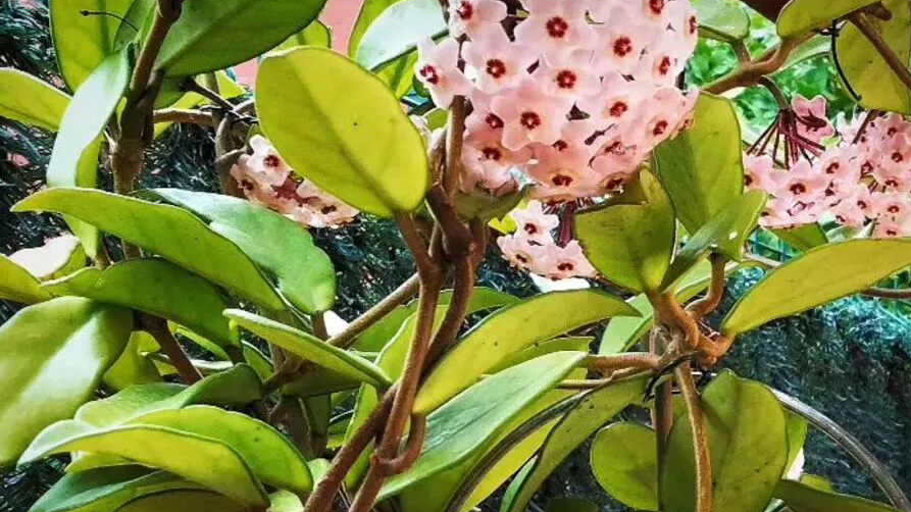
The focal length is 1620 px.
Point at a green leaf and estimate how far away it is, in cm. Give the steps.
Position in the image: (162, 236)
Edge pixels: (30, 195), (283, 303)
Size in pixels = √((283 - 30)² + (303 - 195)²) = 275 px
Physical size ≈ 6.9 cm
Depth = focal length · physical size / size in pixels = 1620 · 6.9 / 275 = 40.6 cm
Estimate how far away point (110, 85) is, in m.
0.421
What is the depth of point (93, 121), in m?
0.414
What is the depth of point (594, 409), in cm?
45.9
